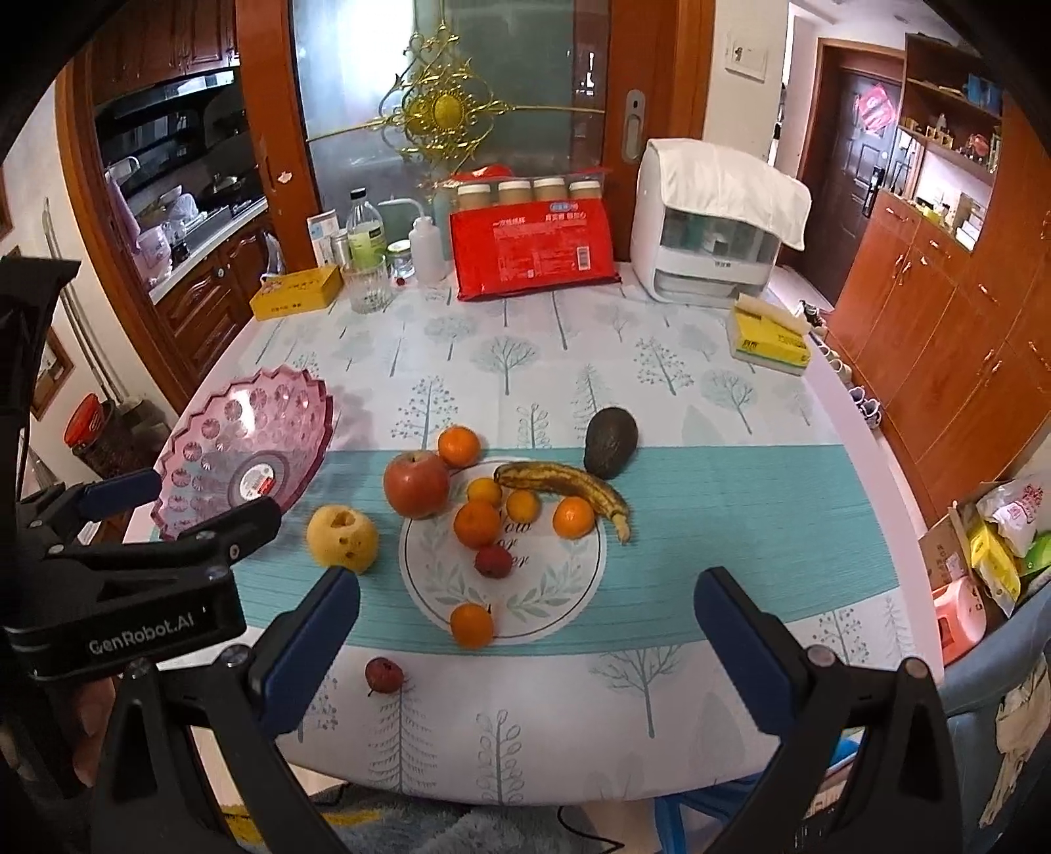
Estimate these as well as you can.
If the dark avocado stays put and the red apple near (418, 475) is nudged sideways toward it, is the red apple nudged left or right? right
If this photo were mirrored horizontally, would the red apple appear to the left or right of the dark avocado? right
